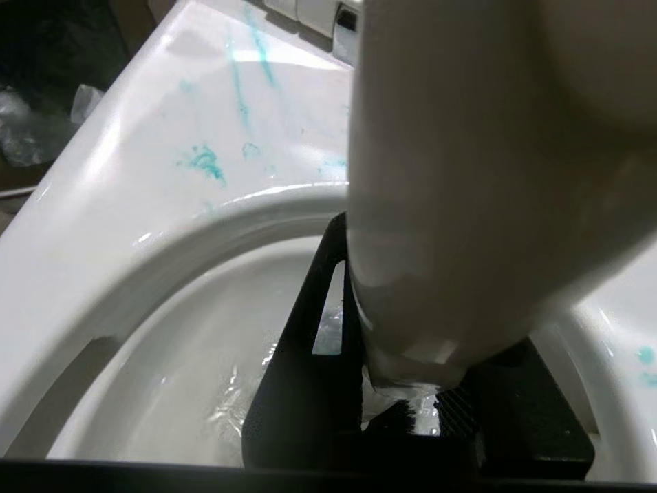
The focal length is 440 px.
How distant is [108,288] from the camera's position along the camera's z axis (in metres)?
0.199

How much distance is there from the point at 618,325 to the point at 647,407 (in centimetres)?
3.8

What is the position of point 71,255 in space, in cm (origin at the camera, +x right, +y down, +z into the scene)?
(-11.3, 0.4, 19.9)

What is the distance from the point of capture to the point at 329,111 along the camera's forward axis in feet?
0.726

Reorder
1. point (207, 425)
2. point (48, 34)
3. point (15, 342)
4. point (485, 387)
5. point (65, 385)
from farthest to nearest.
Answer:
point (48, 34) → point (207, 425) → point (65, 385) → point (15, 342) → point (485, 387)

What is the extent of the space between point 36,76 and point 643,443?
1.897 ft

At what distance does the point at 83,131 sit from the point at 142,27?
8.48 inches

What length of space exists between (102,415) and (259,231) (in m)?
0.135

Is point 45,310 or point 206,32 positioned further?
point 206,32

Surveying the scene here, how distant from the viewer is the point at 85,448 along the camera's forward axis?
9.58 inches

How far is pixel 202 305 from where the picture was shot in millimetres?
271

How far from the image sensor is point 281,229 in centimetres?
24.0

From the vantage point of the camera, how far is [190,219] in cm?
20.6

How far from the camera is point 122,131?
0.707ft

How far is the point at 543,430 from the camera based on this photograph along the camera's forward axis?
0.231ft

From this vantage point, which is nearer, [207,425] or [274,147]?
[274,147]

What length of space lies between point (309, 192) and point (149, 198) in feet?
0.242

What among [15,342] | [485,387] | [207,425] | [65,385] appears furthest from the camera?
[207,425]

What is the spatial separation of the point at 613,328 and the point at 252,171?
18.5 centimetres

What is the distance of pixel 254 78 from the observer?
224 mm

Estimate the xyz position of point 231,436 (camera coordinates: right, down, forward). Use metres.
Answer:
(-0.067, 0.132, 0.309)

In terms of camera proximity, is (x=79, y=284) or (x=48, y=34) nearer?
(x=79, y=284)

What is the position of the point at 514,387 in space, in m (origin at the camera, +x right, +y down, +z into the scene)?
(0.034, 0.025, 0.078)
